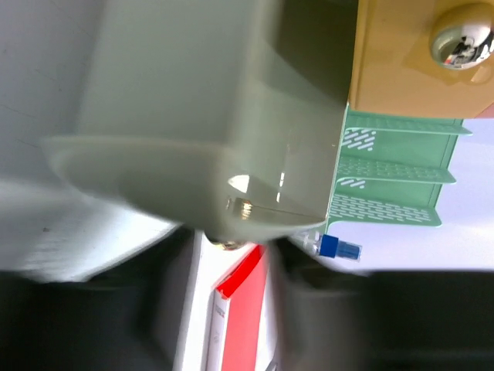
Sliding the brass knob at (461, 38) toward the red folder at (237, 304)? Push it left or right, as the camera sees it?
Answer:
Left.
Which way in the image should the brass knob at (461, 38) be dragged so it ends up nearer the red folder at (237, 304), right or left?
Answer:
Left.
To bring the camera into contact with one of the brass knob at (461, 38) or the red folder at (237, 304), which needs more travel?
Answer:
The red folder.
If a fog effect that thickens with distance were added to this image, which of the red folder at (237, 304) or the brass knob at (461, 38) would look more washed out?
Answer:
The red folder.
